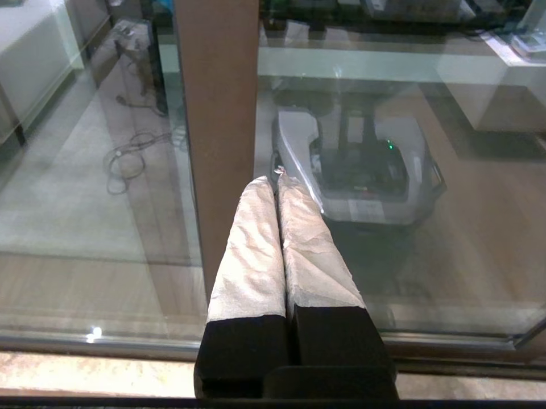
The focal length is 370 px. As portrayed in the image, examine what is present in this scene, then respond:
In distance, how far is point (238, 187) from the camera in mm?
480

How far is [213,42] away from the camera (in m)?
0.344

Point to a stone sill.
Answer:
(19, 369)

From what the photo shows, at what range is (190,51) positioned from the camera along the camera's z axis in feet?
1.137

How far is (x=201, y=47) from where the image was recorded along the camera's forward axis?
1.133 ft

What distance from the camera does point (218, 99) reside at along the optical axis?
1.268 feet

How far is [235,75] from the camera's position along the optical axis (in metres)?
0.369

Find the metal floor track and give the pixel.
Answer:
(46,341)

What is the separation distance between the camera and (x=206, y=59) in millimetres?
355

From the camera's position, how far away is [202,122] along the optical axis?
16.00 inches

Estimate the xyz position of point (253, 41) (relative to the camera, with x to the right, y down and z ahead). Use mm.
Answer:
(-19, -151, 347)
